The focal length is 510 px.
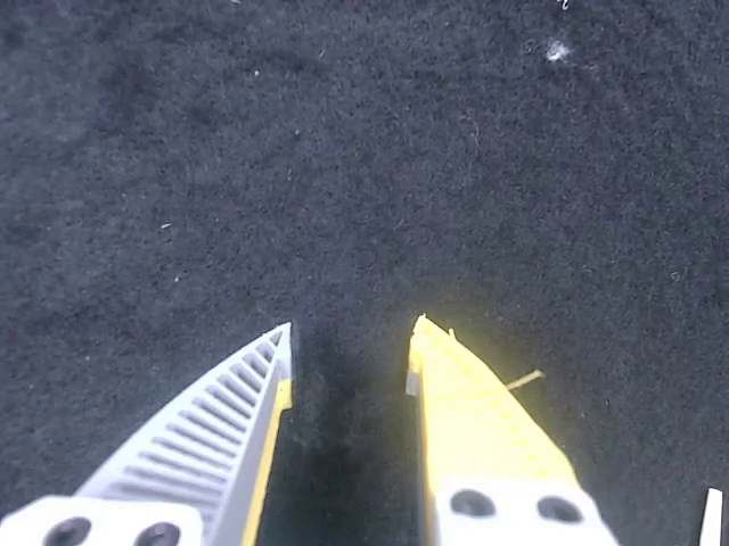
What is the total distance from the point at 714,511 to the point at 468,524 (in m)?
0.167

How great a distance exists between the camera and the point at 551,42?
17.1cm

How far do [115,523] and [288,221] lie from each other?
95mm

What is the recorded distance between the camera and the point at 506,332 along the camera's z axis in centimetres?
16.6

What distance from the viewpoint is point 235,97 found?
0.146m

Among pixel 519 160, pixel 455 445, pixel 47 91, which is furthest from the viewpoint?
pixel 519 160

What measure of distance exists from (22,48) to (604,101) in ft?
0.574

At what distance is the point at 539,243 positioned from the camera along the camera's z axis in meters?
0.169

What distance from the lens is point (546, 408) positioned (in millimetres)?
169

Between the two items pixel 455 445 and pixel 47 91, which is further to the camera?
pixel 47 91

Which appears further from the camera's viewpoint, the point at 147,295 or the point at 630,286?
the point at 630,286

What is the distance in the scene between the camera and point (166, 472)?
8.2 cm

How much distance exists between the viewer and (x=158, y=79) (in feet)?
0.461

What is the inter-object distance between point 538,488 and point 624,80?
154 millimetres

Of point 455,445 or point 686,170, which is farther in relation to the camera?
point 686,170

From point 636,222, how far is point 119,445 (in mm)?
176

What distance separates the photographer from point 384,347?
15.6 cm

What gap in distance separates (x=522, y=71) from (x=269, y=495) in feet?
0.501

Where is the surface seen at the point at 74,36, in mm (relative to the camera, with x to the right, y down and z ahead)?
(-75, -62, 134)

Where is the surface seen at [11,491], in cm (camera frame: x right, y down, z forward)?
(-8.9, 5.6, 13.0)

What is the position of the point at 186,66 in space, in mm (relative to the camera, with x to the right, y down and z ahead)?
(-49, -57, 142)

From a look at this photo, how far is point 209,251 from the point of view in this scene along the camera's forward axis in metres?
0.143

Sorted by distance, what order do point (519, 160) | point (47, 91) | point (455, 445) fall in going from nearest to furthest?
point (455, 445) < point (47, 91) < point (519, 160)
